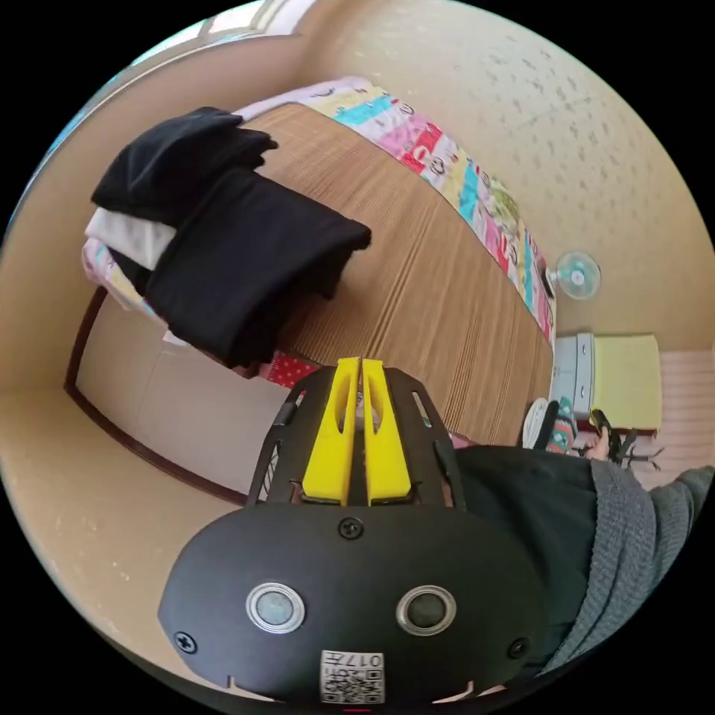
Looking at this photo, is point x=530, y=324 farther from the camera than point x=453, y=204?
yes
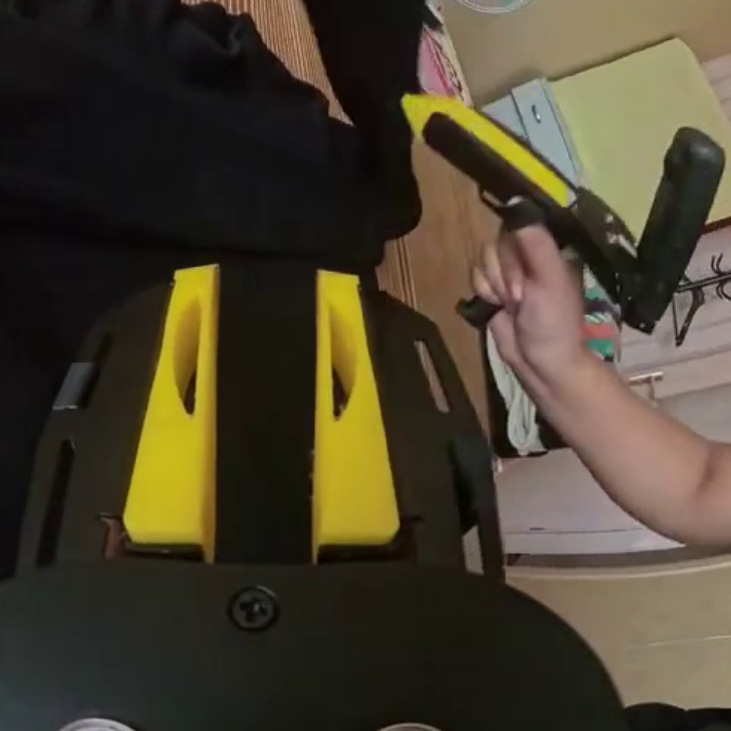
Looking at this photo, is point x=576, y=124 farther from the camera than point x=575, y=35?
yes
